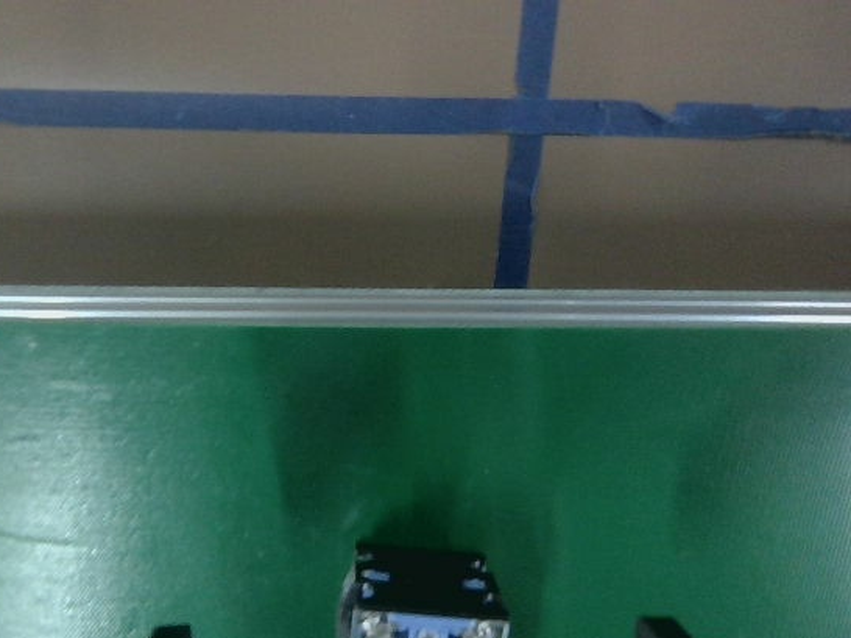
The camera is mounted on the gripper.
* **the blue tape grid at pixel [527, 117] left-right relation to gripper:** right
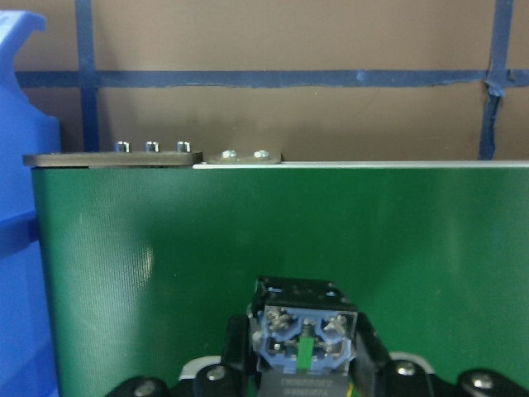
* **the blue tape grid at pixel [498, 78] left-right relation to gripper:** right
